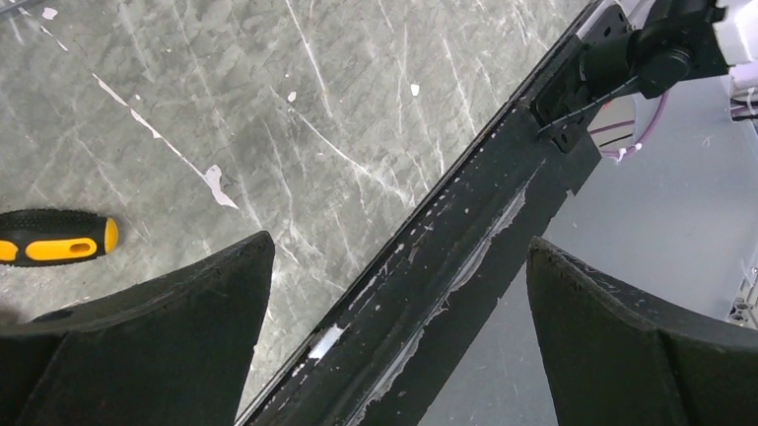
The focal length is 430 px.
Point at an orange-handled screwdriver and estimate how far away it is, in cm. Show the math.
Pixel: (53, 237)
Opposite edges: (59, 209), (59, 264)
Span in the image = 264 - 209 = 55 px
Physical span ≈ 3.0 cm
Distance from the camera = focal length × physical span / span in the image = 430 × 3.0 / 55 = 23.5 cm
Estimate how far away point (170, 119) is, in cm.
27.3
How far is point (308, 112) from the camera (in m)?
0.320
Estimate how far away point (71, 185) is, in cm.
24.6
